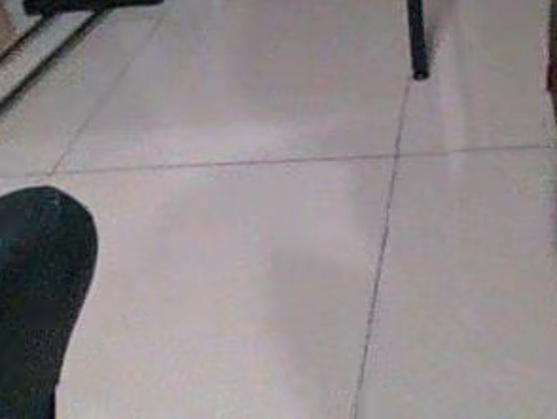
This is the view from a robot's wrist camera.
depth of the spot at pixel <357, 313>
Maybe 85.1 centimetres.
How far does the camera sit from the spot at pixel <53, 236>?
That's 8.4 centimetres.
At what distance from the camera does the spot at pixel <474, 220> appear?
Close to 91.2 centimetres.
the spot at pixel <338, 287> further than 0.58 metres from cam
Yes.
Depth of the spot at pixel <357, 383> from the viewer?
Approximately 78.4 centimetres.
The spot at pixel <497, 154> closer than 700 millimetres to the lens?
No.
